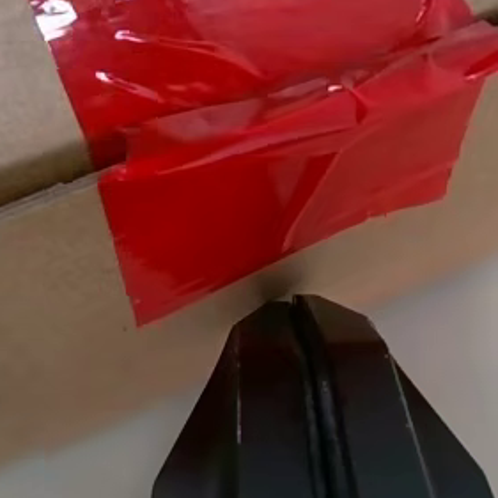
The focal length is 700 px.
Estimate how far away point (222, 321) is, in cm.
9.2
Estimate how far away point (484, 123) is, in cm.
8.1
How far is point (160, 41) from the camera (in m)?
0.07
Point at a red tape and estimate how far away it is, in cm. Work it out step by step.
Pixel: (273, 64)
Edges: (87, 140), (471, 13)
Size in the image = √((471 - 87)² + (140 - 13)²) = 404 px
Real size ≈ 4.1 cm
Distance from the camera = focal length × real size / size in the image = 700 × 4.1 / 404 = 7.1 cm
